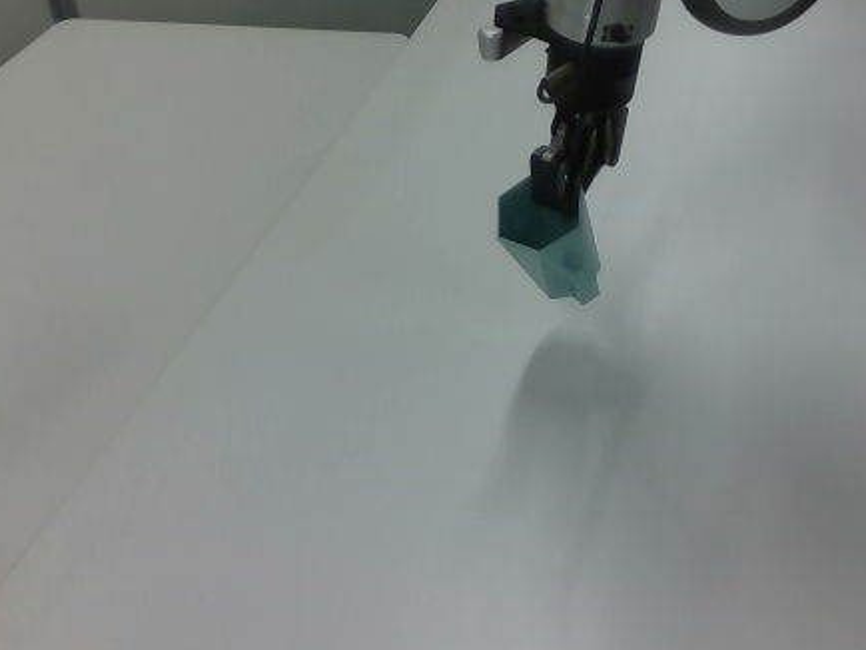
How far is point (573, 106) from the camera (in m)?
0.980
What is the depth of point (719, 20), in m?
0.831
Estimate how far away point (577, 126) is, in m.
0.994
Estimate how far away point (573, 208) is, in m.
1.069
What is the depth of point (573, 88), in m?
0.972
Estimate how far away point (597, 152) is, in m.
1.038
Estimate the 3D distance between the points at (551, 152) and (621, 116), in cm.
10.5
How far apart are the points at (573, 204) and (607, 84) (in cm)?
13.5
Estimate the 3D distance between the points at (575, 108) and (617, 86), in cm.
3.7
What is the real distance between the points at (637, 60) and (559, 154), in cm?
9.6
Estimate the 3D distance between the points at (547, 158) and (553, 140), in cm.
1.6
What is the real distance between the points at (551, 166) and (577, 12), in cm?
12.8
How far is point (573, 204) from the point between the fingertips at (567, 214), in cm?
2.0
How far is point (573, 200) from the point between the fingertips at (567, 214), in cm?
2.4
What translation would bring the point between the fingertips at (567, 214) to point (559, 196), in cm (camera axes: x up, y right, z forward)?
1.4, -1.0, -2.2
